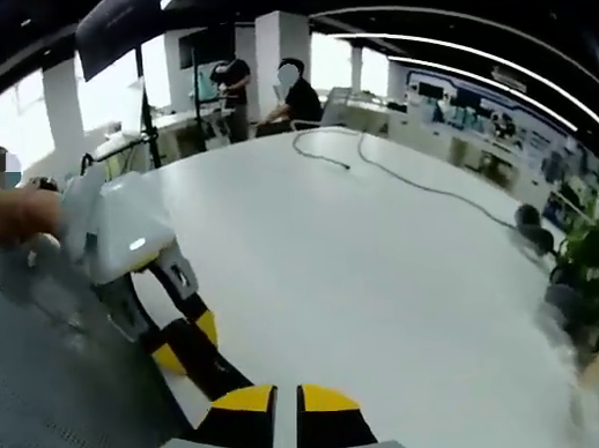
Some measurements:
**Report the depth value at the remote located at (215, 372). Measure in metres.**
0.19 metres

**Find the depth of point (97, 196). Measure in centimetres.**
11 centimetres

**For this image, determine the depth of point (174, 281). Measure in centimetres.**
20 centimetres

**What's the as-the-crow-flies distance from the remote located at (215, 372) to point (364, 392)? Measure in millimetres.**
152 millimetres

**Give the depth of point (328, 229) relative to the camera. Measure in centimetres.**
43 centimetres

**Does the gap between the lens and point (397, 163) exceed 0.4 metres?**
yes

